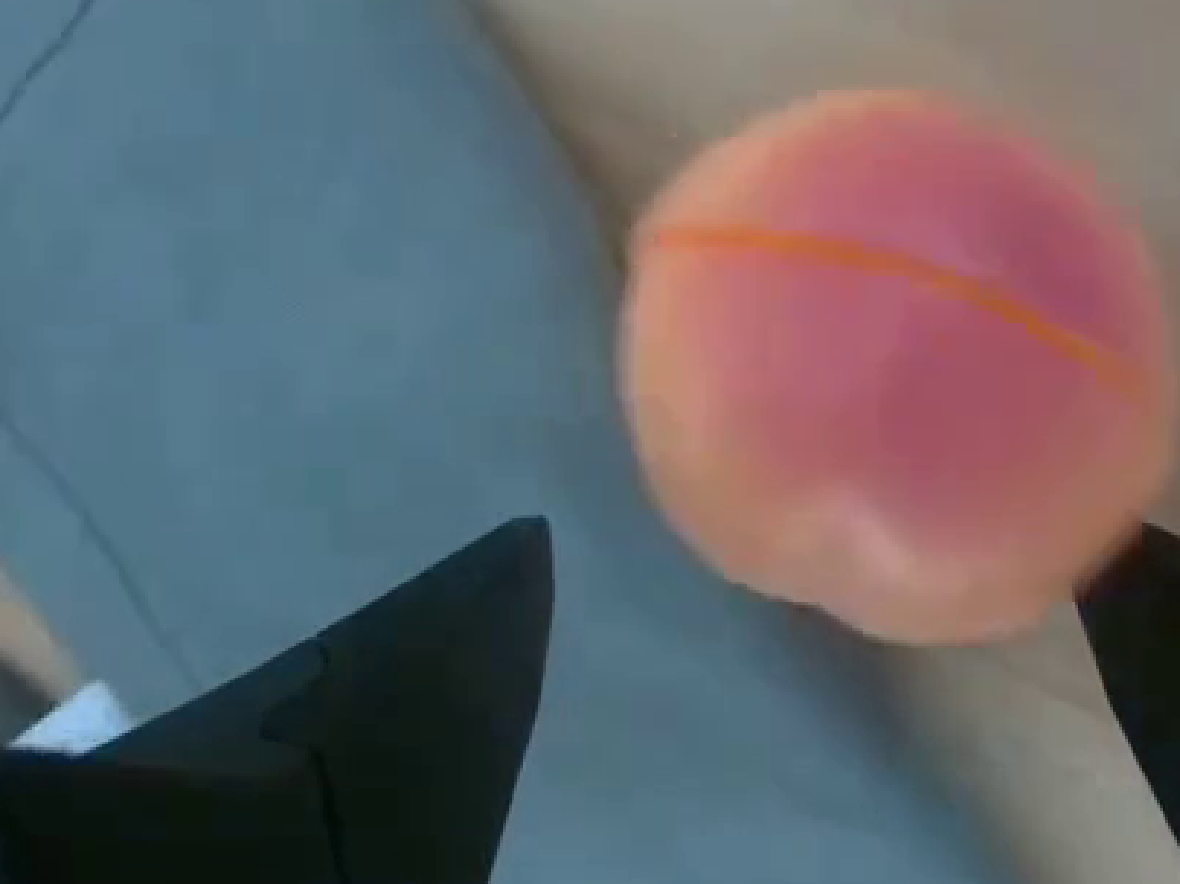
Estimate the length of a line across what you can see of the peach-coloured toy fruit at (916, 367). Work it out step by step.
Real size ≈ 5.3 cm
Endpoints: (623, 367), (1172, 367)
Size in pixels = 1172 − 623 = 549 px
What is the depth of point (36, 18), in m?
0.111
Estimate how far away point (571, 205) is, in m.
0.109
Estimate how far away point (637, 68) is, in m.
0.114
